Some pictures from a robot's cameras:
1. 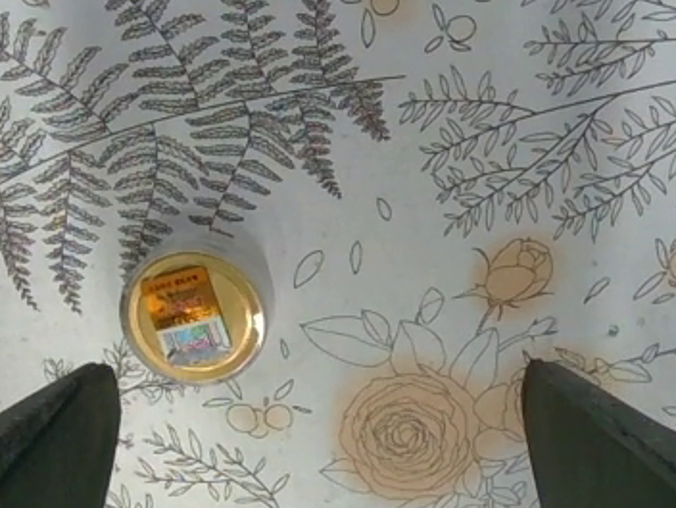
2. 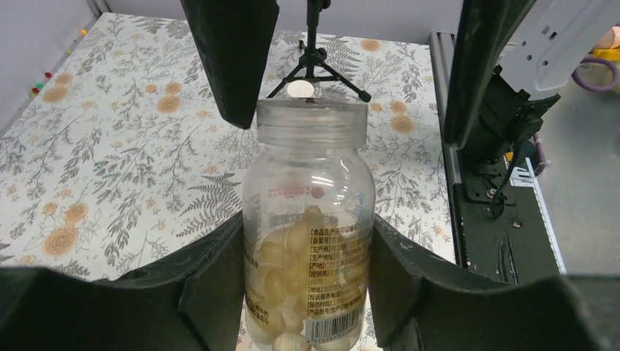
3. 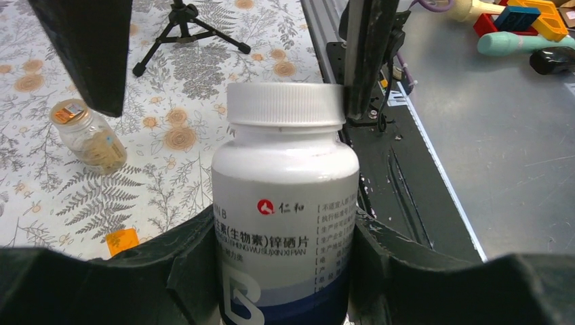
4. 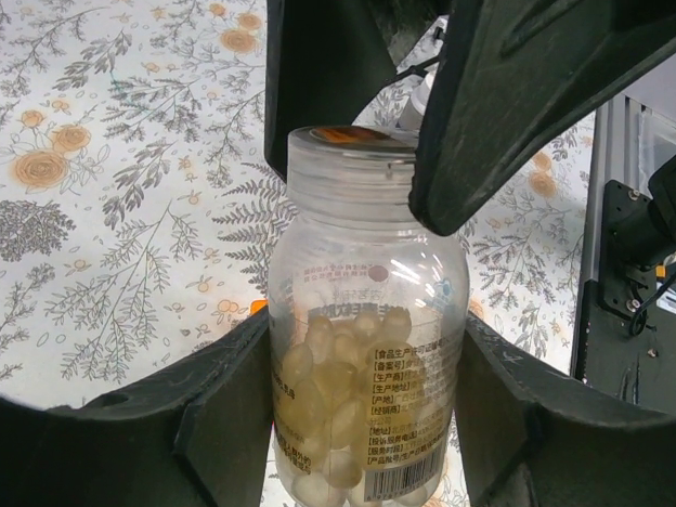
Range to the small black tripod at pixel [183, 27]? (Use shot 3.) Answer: roughly 50.1 cm
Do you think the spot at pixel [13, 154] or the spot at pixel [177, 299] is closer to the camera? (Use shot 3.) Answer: the spot at pixel [177, 299]
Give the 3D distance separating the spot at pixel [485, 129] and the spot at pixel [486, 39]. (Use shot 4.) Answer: roughly 1.5 cm
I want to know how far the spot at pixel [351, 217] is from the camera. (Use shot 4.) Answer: roughly 9.9 cm
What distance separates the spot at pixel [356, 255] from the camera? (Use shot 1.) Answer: roughly 22.4 cm
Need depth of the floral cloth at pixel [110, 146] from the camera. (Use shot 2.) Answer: roughly 49.3 cm
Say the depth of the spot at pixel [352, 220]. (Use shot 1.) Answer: roughly 22.1 cm
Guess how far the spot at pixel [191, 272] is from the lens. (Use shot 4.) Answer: roughly 40.5 cm
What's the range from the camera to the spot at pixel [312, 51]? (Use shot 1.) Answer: roughly 20.9 cm
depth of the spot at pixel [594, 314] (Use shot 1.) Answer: roughly 22.5 cm
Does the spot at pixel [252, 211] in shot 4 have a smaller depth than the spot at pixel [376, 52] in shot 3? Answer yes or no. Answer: no
